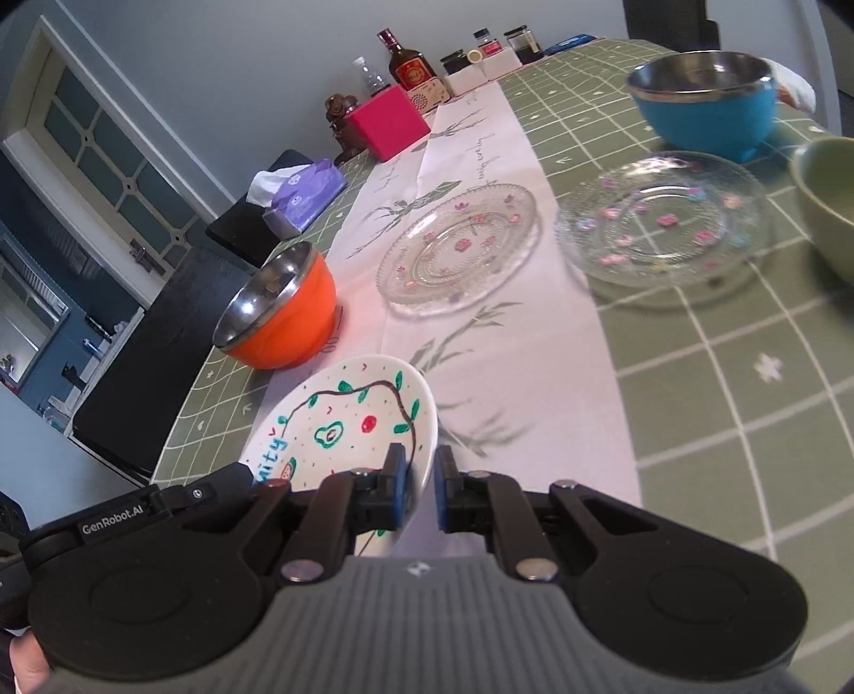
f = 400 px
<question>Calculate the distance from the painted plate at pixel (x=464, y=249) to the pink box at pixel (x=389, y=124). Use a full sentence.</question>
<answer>From the painted plate at pixel (x=464, y=249) to the pink box at pixel (x=389, y=124) it is 50.9 cm.</answer>
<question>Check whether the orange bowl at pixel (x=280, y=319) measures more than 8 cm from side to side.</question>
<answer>yes</answer>
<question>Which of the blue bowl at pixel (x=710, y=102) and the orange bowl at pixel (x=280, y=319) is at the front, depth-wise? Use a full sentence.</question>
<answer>Looking at the blue bowl at pixel (x=710, y=102) and the orange bowl at pixel (x=280, y=319), the camera sits closer to the blue bowl.</answer>
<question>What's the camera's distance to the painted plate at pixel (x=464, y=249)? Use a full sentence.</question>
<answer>From where the picture was taken, the painted plate at pixel (x=464, y=249) is about 32.7 cm away.</answer>
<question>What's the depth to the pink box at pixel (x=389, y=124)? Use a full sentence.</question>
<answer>The pink box at pixel (x=389, y=124) lies at roughly 67.4 cm from the camera.</answer>
